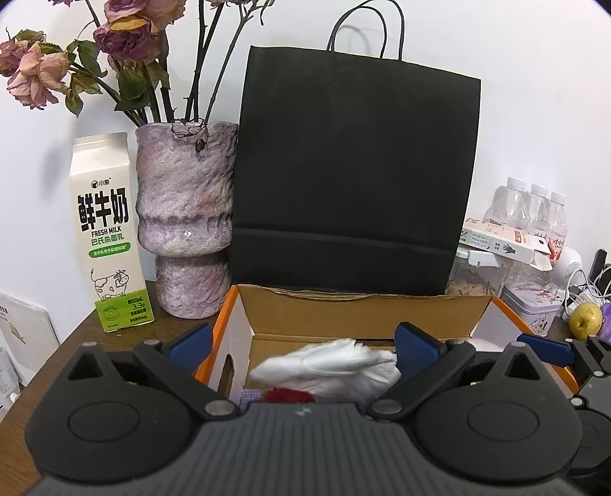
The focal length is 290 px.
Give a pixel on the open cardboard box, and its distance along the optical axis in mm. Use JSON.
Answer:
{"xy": [359, 305], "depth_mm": 309}

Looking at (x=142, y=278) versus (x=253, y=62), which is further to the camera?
(x=142, y=278)

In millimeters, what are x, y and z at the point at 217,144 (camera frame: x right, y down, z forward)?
(-91, -116, 274)

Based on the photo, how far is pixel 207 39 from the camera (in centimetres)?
19.8

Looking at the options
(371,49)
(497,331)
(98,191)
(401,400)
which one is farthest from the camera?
(371,49)

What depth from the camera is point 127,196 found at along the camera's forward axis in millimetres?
258

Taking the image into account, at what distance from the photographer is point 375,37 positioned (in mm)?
307

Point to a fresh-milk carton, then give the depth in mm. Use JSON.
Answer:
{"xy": [109, 237], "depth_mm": 258}

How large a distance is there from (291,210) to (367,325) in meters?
0.16

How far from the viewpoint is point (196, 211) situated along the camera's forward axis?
28.0 cm

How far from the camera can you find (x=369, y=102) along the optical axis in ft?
0.82

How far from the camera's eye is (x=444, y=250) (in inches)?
11.59

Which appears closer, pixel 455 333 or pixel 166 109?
pixel 166 109

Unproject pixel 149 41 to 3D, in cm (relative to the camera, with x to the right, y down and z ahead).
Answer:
(-12.9, -17.9, 16.2)

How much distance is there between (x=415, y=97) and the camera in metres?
0.24

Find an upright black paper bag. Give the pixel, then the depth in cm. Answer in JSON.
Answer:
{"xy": [355, 168], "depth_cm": 27.4}

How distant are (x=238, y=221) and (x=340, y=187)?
0.364 feet

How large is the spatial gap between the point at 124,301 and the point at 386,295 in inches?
12.12

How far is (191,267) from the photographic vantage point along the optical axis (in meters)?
0.32

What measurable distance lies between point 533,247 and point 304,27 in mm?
415
